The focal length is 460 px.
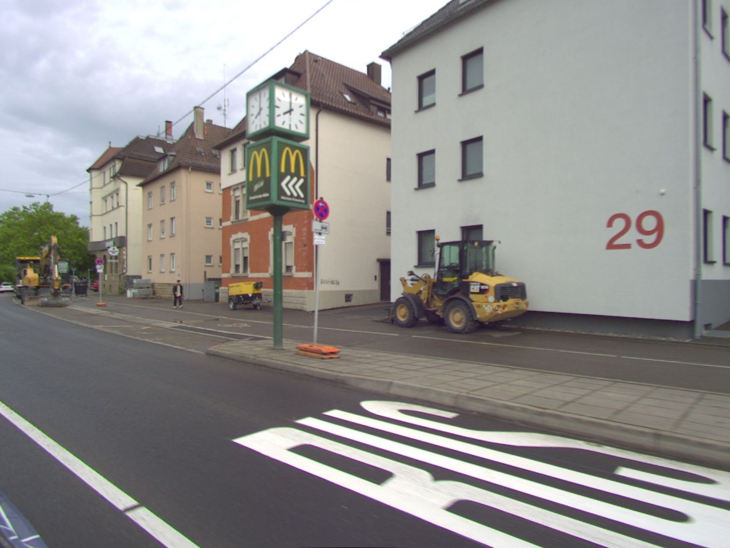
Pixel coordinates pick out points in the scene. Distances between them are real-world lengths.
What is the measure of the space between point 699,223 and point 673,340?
273 cm

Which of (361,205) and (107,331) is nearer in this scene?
(107,331)

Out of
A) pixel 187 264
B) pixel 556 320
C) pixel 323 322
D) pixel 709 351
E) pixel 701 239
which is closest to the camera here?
pixel 709 351

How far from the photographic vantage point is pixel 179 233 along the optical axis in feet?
113

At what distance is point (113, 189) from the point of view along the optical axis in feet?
162

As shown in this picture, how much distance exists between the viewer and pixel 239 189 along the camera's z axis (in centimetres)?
2741

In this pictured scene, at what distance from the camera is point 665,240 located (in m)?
10.9

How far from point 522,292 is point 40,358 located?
37.4 ft

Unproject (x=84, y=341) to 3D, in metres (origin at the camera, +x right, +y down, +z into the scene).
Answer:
(-7.31, 1.70, 11.70)

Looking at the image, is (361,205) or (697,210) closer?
(697,210)

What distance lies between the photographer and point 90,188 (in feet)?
181

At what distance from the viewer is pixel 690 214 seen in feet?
34.5

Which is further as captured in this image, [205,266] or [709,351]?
[205,266]

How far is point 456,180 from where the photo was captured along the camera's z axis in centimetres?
1547

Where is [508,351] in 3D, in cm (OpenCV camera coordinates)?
(296, 156, 947)

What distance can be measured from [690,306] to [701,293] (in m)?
0.37

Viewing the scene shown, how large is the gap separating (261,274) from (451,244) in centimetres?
1429

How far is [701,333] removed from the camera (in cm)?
1055

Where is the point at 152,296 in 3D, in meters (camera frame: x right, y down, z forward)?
(-18.18, 1.86, 38.43)

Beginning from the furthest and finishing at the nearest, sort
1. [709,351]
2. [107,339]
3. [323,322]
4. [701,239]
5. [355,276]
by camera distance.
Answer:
[355,276] > [323,322] > [107,339] > [701,239] > [709,351]

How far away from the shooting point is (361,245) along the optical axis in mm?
23768

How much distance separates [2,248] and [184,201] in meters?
49.5

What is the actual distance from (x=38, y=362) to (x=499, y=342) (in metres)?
9.64
